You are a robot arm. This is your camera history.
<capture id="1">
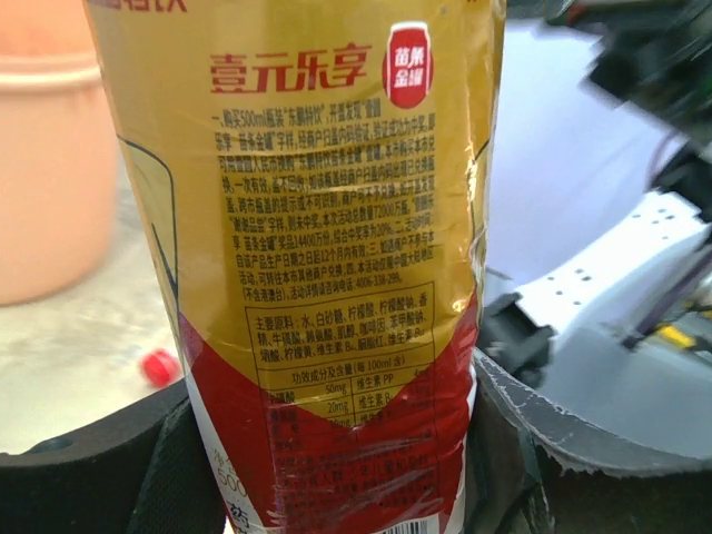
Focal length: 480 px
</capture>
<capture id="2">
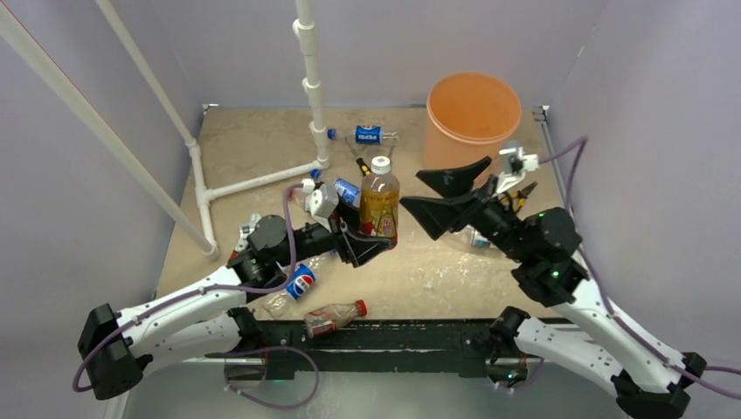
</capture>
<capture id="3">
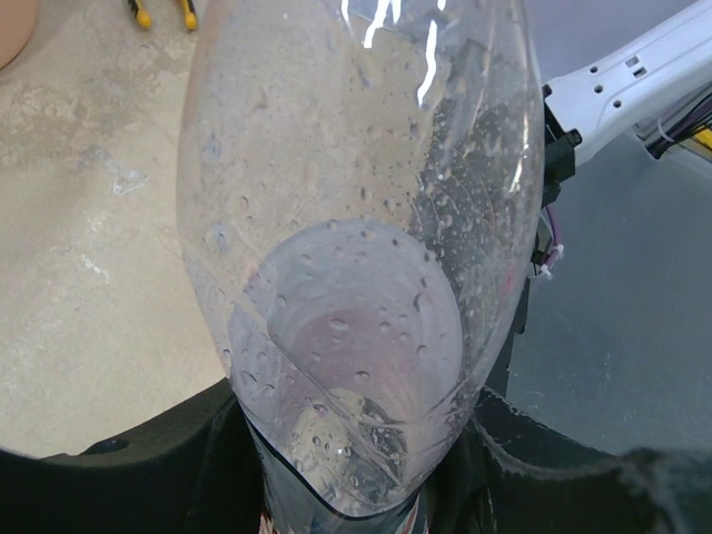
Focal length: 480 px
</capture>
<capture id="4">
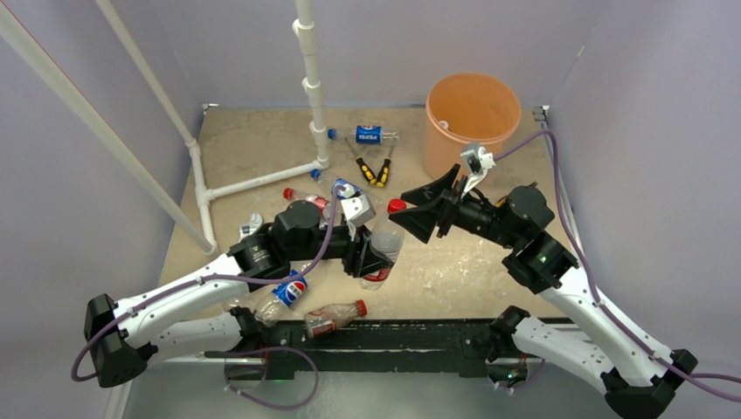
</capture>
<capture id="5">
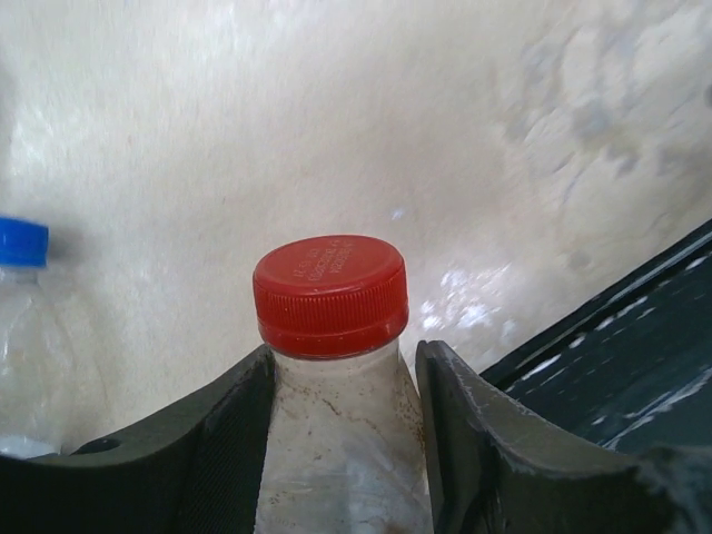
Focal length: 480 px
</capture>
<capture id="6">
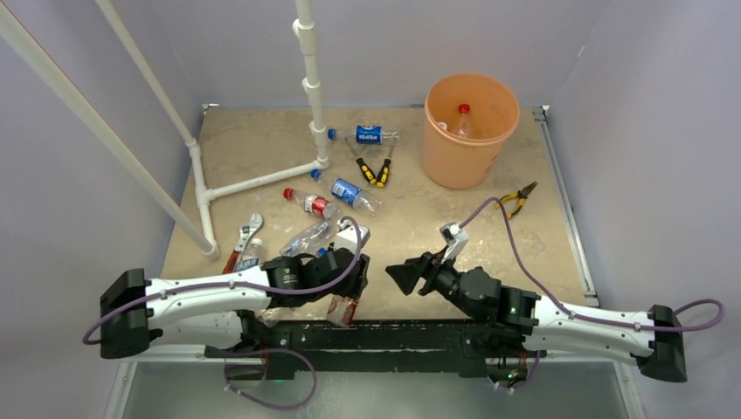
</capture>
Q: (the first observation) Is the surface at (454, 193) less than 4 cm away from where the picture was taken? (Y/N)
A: N
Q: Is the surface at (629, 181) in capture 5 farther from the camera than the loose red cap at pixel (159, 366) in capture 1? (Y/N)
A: N
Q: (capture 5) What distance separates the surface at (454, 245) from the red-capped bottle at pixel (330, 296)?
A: roughly 14.9 cm
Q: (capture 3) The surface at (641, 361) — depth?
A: roughly 49.5 cm
